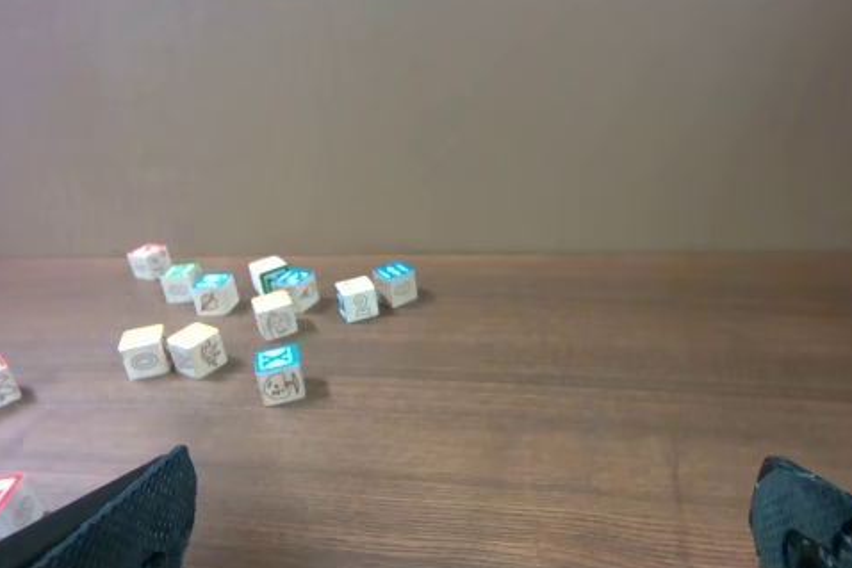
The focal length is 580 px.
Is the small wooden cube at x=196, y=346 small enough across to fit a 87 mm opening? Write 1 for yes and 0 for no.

1

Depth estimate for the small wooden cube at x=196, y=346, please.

Looks like 447 mm.

